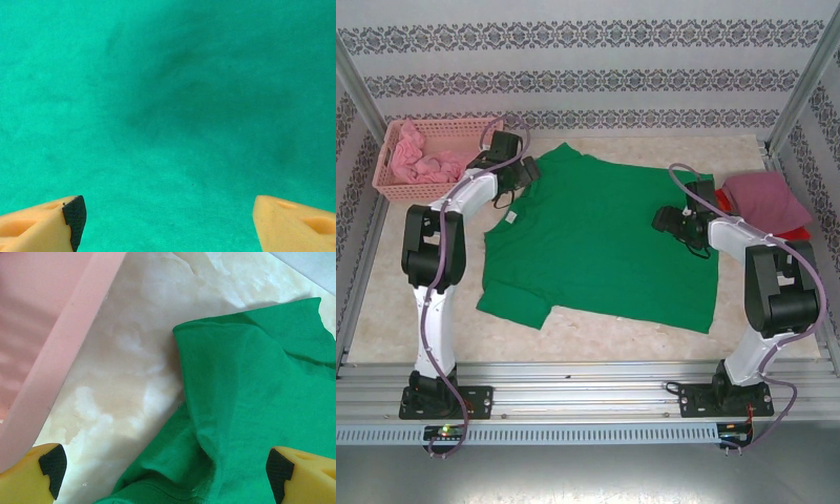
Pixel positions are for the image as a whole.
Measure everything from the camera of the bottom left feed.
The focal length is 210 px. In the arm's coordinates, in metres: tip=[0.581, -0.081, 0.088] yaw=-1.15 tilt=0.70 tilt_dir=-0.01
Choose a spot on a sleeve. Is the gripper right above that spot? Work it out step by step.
Sleeve: at (252, 399)
Going straight down, the gripper lands at: (136, 439)
Error right in the picture ~ 0.100 m
Error up in the picture ~ 0.032 m
Picture right, in the arm's axes = (cos(yaw), sin(yaw)) = (cos(-1.15), sin(-1.15)) = (0.408, -0.913)
Picture up, in the arm's axes = (-sin(yaw), cos(yaw)) = (0.913, 0.408)
Move = error right * picture right + error up * picture up = 0.100 * (0.408, -0.913) + 0.032 * (0.913, 0.408) = (0.070, -0.078) m
New position = tip + move = (0.581, -0.081) + (0.070, -0.078) = (0.651, -0.159) m
Length of the move = sqrt(0.070**2 + (-0.078)**2) = 0.105 m
Lined up (within 0.02 m)? 0.105 >= 0.02, so no
